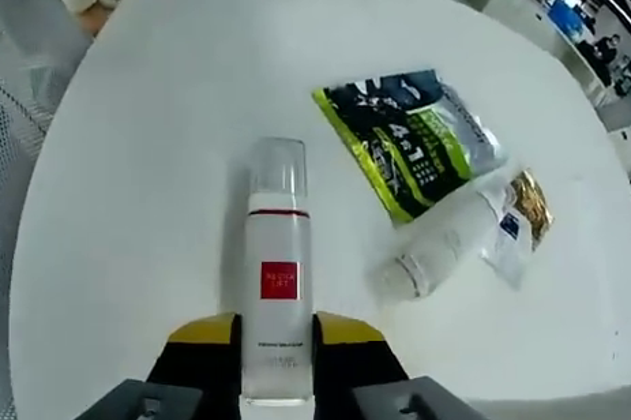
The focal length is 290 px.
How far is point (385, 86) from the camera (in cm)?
22.4
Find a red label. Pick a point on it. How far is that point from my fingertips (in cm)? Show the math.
Where the fingertips would meet: pixel (303, 307), depth ≈ 12.8 cm
Red label: pixel (278, 273), depth ≈ 10.9 cm
Ahead = object depth − fingertip depth = 10.9 − 12.8 = -1.9 cm
Right of the fingertips ≈ -1.2 cm
Down from the fingertips ≈ -2.3 cm
Distance = √(ahead² + right² + down²) = √((-1.9)² + (-1.2)² + (-2.3)²) = 3.2 cm
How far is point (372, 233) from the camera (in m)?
0.16
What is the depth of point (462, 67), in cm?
28.1
